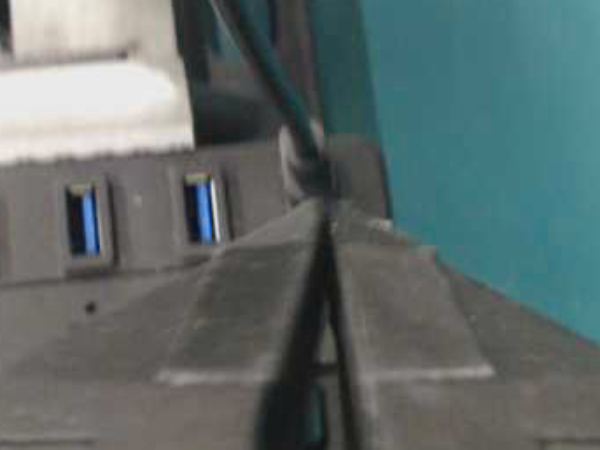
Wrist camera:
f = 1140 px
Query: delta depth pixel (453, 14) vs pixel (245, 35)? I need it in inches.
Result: 6.2 inches
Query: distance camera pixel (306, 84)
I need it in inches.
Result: 10.4 inches
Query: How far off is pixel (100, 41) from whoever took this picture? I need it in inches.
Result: 9.5 inches
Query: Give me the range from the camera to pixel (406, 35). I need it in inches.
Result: 11.0 inches
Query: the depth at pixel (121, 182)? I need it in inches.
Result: 8.2 inches
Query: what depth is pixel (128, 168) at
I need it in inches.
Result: 8.2 inches
